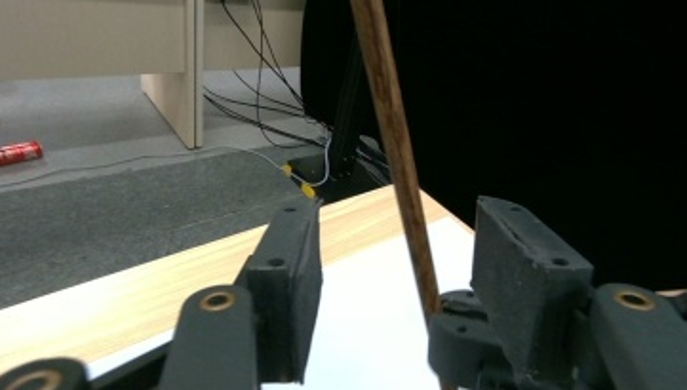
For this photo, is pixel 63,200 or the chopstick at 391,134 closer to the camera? chopstick at 391,134
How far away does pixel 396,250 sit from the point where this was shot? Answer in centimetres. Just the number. 45.4
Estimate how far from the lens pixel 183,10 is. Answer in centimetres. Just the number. 139.8
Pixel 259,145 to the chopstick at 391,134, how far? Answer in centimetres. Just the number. 179.0
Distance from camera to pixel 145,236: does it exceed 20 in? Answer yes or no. yes
